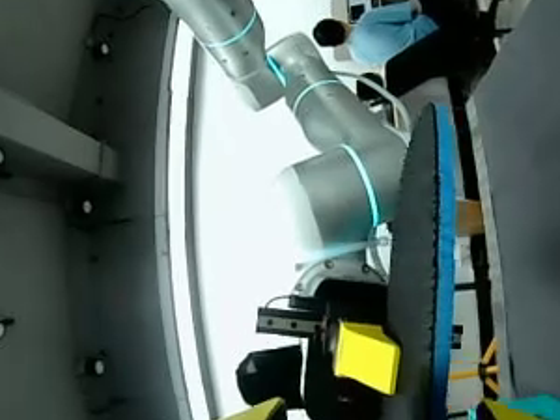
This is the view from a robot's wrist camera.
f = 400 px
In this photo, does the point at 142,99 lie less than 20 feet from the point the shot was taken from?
Yes.

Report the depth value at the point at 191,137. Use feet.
Around 11.5 feet.

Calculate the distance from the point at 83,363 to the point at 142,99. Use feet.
Around 7.4 feet.

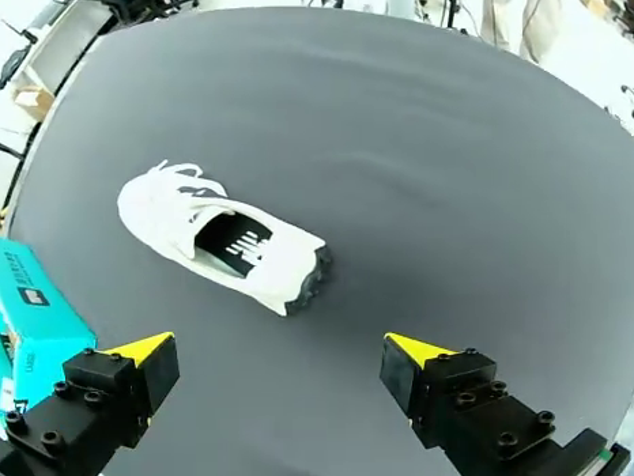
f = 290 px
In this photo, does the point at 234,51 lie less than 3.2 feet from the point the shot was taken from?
Yes.

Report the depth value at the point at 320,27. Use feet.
Around 1.3 feet.

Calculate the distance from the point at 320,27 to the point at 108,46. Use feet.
Around 2.2 feet.

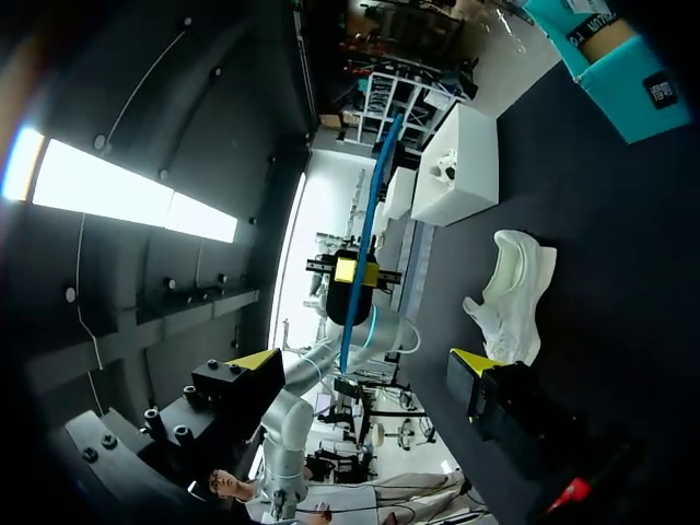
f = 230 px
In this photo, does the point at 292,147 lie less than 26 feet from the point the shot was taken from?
Yes.

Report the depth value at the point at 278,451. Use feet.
Around 1.4 feet.

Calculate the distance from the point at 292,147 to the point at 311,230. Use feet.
Around 6.9 feet.

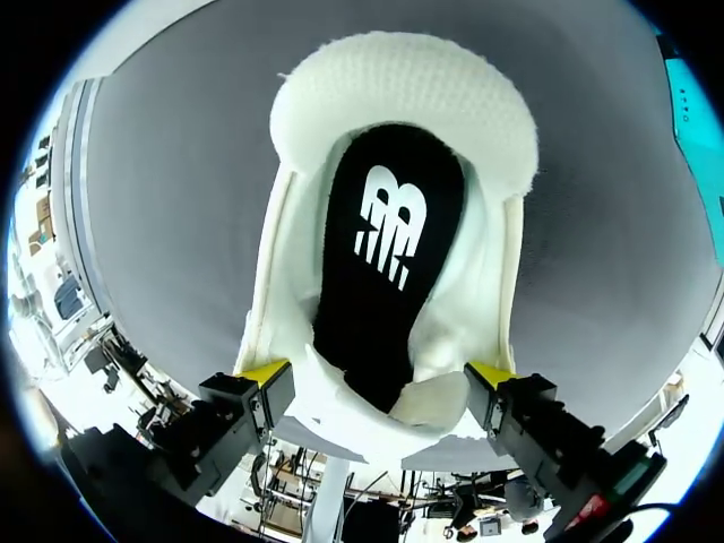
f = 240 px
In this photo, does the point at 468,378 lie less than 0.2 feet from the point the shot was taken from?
No.

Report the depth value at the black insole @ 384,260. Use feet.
Around 0.4 feet.

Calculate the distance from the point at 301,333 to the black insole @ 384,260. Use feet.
Around 0.2 feet.

